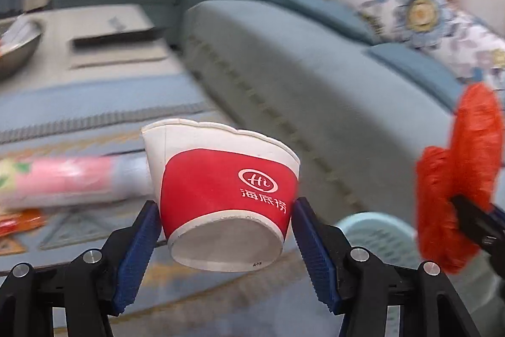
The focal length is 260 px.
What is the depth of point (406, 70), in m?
0.734
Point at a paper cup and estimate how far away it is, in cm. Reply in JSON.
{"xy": [223, 185], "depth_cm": 10.4}
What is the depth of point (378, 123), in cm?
52.8
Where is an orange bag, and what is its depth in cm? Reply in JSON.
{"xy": [436, 171], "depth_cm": 12.8}
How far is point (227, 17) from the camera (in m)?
0.955
